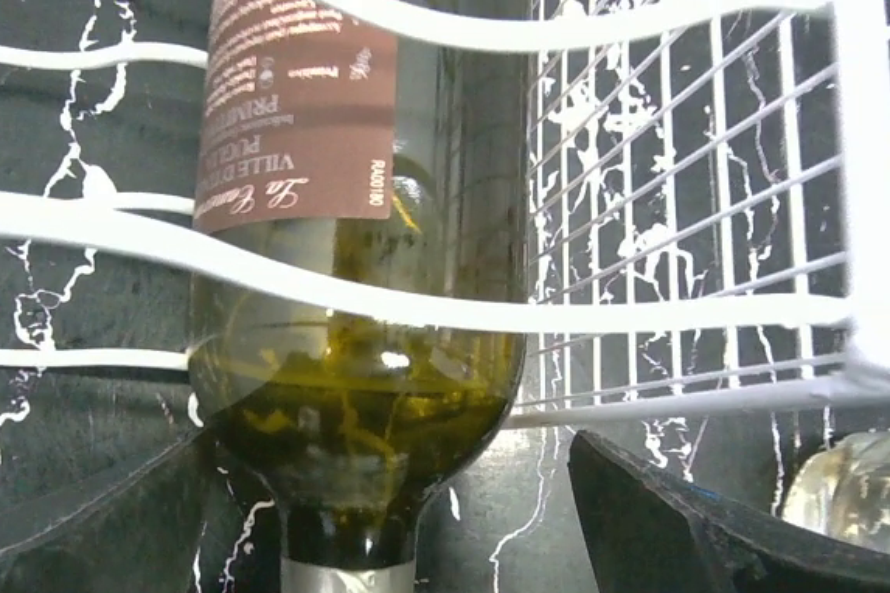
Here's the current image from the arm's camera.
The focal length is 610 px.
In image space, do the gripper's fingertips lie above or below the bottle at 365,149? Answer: below
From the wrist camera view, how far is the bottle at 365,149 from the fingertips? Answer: 72 mm
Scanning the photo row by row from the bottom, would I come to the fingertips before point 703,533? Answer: no
